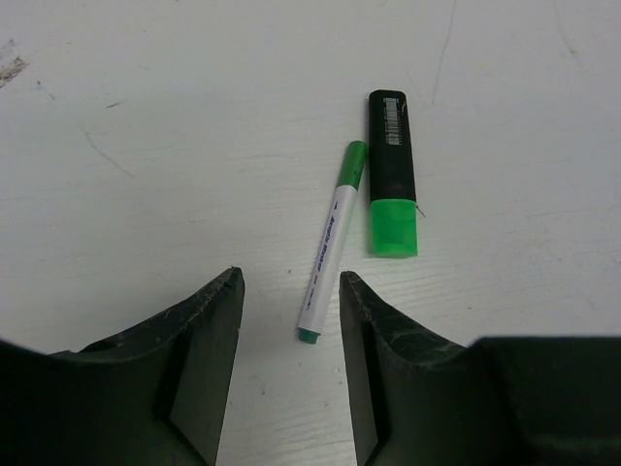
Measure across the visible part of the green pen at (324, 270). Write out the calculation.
Physical size: about 12.3 cm
Edges: (306, 341), (358, 140)
Apparent size = sqrt((358 - 306)^2 + (341 - 140)^2) = 208 px
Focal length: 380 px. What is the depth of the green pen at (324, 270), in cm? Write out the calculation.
Depth = focal length * physical size / apparent size = 380 * 12.3 / 208 = 22.5 cm
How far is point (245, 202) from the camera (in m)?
0.227
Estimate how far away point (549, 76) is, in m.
0.268
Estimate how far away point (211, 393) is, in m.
0.106
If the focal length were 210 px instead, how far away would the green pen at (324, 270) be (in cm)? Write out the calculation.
Depth = focal length * physical size / apparent size = 210 * 12.3 / 208 = 12.4 cm
